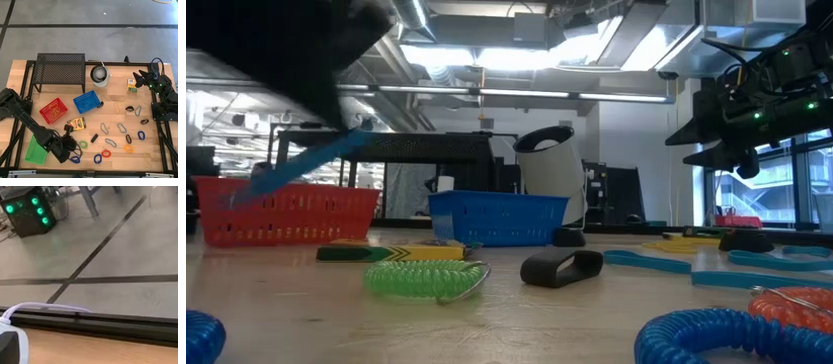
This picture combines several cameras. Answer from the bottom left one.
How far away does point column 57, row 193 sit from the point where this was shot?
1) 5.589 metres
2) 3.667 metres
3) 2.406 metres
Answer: 2)
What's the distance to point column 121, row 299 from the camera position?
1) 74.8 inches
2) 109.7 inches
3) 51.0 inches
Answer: 1)
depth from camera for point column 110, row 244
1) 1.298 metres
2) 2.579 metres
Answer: 2)
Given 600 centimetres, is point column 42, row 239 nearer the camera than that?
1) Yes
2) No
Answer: 1)
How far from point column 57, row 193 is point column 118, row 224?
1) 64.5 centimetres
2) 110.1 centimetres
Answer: 2)
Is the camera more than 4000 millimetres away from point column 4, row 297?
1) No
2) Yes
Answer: 1)
